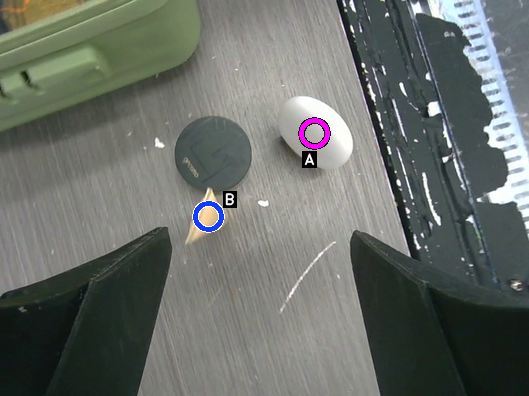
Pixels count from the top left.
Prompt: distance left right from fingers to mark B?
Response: Estimate: 1.1 in to the left.

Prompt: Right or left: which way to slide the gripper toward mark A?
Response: My answer: right.

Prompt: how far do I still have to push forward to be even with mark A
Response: I'd say 3.5 in.

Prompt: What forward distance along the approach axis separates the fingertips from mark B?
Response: 0.8 in along the approach axis.

